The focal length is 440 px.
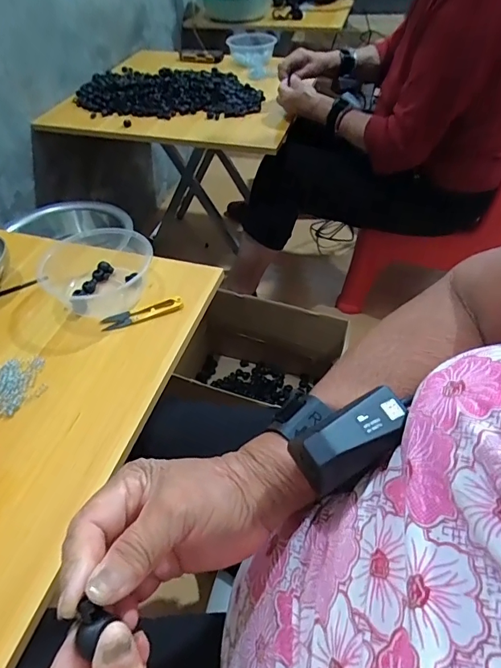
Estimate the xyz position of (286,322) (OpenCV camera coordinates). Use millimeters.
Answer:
(78, -26, 961)

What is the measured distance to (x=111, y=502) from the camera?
24.0 cm

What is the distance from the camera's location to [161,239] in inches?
64.24

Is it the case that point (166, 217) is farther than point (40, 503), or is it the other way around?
point (166, 217)

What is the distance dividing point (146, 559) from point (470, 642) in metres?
0.14

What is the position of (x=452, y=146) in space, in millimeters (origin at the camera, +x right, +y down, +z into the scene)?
(368, -341, 793)

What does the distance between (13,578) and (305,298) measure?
3.510 ft

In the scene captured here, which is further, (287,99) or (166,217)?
(166,217)

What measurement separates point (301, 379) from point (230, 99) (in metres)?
0.68

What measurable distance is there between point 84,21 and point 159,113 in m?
0.30

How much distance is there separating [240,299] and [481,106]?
0.61m

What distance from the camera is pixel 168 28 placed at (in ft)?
4.46

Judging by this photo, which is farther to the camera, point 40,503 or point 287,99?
point 287,99

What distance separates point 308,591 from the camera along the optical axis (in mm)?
245

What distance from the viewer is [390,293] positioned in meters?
1.36

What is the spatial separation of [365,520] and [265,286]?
1.09 meters

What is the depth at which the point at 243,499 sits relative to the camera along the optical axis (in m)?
0.25

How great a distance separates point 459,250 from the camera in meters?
1.14

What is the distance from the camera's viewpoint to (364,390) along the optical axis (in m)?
0.29

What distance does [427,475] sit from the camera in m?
0.20

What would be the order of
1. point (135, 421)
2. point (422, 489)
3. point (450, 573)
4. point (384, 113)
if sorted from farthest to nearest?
1. point (384, 113)
2. point (135, 421)
3. point (422, 489)
4. point (450, 573)

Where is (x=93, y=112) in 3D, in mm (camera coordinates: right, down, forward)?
(-363, -511, 1006)

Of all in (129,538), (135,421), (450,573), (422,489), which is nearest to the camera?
(450,573)
